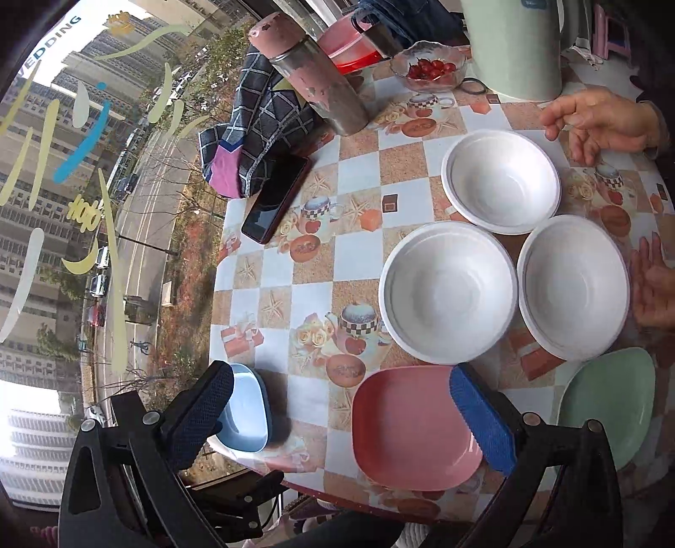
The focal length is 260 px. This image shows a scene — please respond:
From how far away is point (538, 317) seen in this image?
21.8 centimetres

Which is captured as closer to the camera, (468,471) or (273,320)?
(468,471)

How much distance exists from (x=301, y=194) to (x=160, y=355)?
175.3 centimetres

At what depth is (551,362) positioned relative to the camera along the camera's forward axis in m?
0.204

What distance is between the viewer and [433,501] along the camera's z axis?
8.81 inches

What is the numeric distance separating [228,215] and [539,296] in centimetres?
55.9

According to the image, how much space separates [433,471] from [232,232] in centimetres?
52.3

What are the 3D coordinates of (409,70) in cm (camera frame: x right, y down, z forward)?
(12.8, -40.9, 34.8)

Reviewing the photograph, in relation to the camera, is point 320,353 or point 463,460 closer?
point 463,460

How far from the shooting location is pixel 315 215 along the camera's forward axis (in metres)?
0.388

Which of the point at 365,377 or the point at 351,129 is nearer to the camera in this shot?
the point at 365,377

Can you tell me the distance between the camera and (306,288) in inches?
14.58

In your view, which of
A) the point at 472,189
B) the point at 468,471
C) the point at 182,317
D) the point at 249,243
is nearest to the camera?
the point at 468,471

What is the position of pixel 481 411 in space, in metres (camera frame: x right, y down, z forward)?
(0.050, 0.044, 0.075)

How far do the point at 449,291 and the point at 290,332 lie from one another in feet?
0.743

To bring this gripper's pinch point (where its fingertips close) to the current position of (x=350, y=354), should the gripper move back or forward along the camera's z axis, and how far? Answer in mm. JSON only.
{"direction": "forward", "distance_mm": 191}

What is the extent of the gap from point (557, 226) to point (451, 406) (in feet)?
0.758

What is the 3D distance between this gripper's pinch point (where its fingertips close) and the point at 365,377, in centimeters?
19.3

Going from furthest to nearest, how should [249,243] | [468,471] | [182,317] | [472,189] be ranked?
[182,317], [249,243], [472,189], [468,471]

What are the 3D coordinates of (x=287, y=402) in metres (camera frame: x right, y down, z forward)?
(-0.078, 0.168, 0.350)

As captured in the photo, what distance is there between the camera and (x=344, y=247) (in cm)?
35.3

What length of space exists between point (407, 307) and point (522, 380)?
159 mm

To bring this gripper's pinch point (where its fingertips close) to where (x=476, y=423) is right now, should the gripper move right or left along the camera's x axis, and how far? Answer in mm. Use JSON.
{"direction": "right", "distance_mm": 49}

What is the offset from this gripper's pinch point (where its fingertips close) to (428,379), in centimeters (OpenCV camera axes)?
(9.8, 6.7, 14.0)

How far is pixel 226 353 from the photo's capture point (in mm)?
429

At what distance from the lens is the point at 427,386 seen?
0.879 feet

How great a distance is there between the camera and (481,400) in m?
0.076
